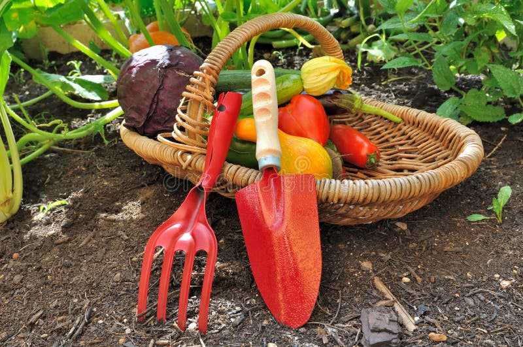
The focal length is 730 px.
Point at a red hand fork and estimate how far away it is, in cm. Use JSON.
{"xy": [191, 225], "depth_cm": 80.1}
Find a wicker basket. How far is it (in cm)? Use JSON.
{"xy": [340, 201], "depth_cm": 80.9}
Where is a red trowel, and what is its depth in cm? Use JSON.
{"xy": [279, 217], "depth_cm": 80.8}
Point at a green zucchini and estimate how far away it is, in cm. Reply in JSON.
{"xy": [243, 79], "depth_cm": 99.1}
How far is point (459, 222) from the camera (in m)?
0.886
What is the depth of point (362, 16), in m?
1.283
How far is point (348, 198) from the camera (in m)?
0.805
